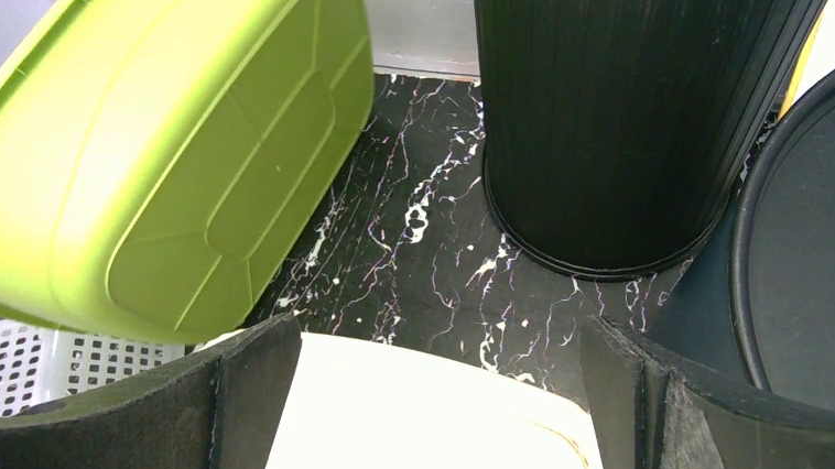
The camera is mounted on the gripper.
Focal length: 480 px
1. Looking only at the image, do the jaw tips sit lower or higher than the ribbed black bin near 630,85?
The jaw tips are lower in the image.
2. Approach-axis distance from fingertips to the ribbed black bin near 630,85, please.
13.3 cm or so.
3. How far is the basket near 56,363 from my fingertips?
The gap is 38.7 cm.
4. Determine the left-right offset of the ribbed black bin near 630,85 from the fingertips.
9.2 cm to the right, more or less.
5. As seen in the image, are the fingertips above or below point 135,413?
The fingertips appear above point 135,413 in the image.
